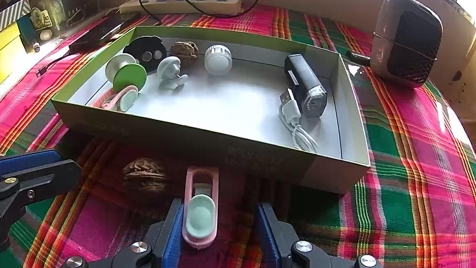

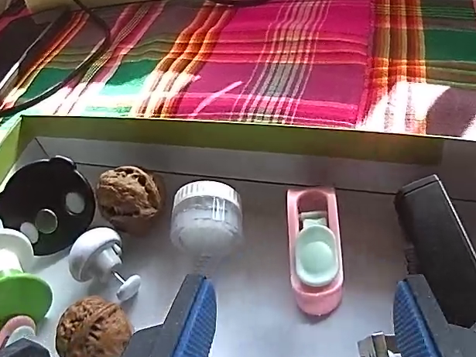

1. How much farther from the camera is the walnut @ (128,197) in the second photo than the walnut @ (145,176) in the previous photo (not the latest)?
6.2 centimeters
